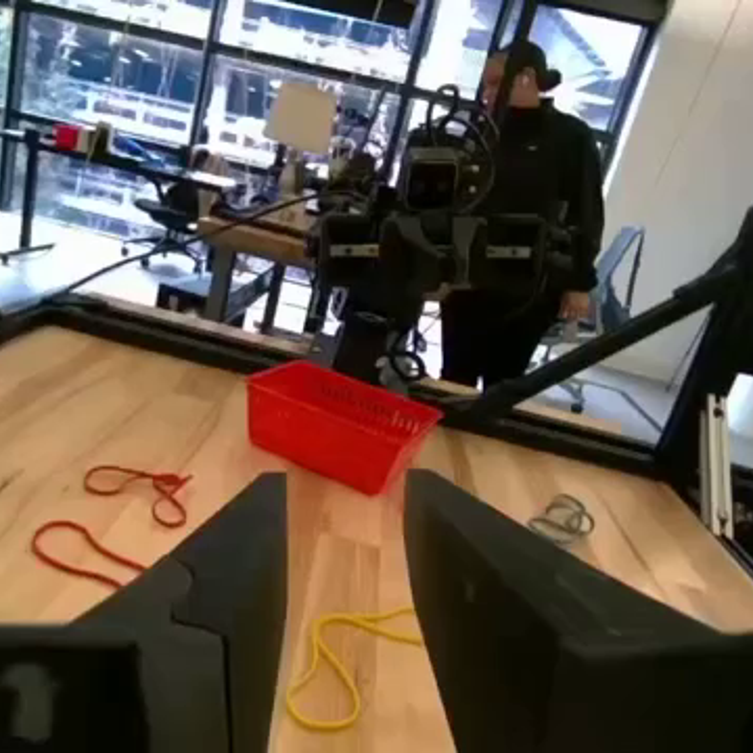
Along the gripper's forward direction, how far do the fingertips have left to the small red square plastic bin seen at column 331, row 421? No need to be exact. about 16 inches
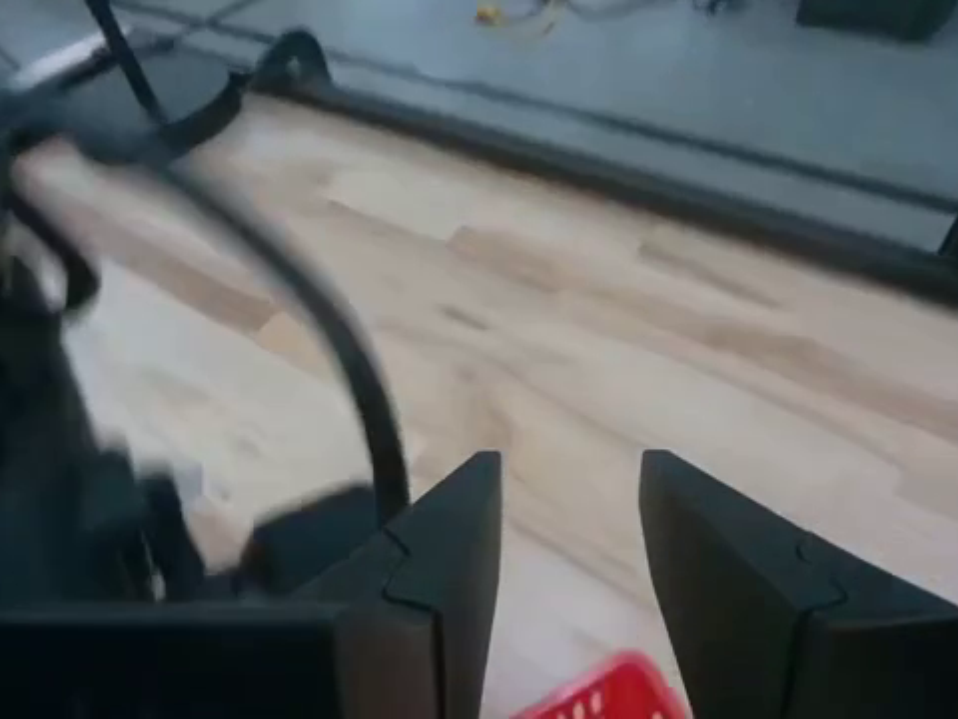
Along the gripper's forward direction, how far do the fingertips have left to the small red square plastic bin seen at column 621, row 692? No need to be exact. about 3 inches
